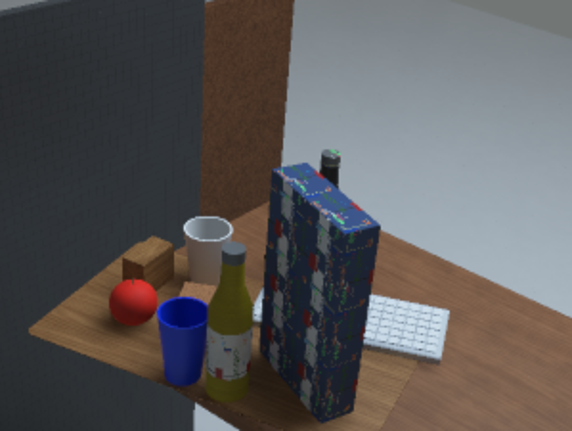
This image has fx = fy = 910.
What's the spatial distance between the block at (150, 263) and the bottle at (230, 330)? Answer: 0.9 ft
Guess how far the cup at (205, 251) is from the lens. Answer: 4.7 ft
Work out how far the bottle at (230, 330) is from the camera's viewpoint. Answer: 3.9 ft
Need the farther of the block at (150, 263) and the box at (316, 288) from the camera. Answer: the block
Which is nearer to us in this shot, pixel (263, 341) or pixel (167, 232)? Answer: pixel (263, 341)
